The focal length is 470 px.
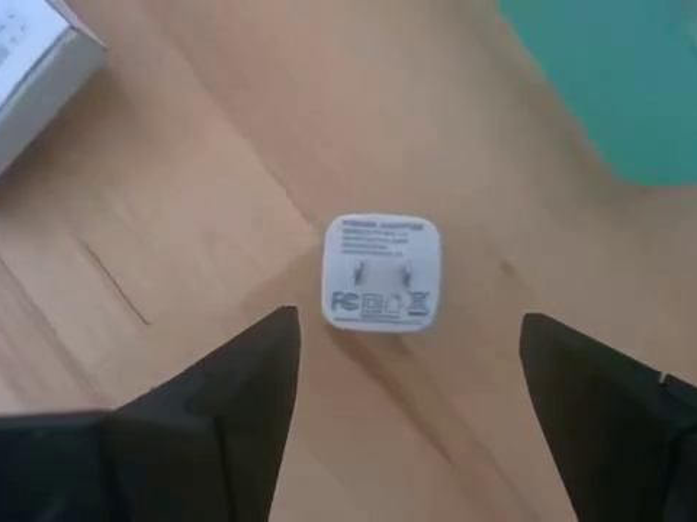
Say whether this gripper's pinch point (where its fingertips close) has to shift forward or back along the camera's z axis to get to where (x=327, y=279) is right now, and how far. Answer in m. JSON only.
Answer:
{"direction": "forward", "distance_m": 0.019}

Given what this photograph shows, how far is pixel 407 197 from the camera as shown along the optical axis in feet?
0.561

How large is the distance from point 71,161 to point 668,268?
0.221m

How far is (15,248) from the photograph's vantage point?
176mm

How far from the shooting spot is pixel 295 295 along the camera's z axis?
0.563 feet

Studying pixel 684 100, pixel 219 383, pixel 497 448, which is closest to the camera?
pixel 219 383

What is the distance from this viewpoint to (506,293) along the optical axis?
0.552 feet

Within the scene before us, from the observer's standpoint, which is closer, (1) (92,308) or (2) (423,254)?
(2) (423,254)

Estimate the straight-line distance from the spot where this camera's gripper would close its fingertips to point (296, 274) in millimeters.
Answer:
74

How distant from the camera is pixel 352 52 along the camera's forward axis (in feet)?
0.570

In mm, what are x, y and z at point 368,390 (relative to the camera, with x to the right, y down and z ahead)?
(7, 46, 169)

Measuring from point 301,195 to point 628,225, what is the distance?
12.0 centimetres

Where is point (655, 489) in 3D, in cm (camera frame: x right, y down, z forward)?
(4.2, 3.1, 6.2)

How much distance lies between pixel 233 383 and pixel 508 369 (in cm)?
12.5

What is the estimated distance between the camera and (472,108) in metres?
0.171

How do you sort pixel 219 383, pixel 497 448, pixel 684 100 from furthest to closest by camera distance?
pixel 497 448
pixel 684 100
pixel 219 383

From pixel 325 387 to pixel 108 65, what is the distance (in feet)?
0.464

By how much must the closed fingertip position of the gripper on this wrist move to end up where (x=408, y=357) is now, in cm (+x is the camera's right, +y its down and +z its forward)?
(0.4, 1.6, 6.1)

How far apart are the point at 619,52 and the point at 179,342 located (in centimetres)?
17.1

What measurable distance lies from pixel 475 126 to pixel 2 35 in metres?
0.151

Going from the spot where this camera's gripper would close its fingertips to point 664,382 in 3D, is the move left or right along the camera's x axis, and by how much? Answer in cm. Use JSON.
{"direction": "right", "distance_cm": 3.4}

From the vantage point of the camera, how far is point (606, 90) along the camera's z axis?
145 millimetres

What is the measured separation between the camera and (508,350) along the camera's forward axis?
168 millimetres

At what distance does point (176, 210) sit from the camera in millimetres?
174

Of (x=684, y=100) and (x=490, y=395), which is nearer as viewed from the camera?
(x=684, y=100)

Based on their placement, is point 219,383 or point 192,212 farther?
point 192,212

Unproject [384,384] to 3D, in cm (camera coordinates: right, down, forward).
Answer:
(1.3, 4.4, 16.9)
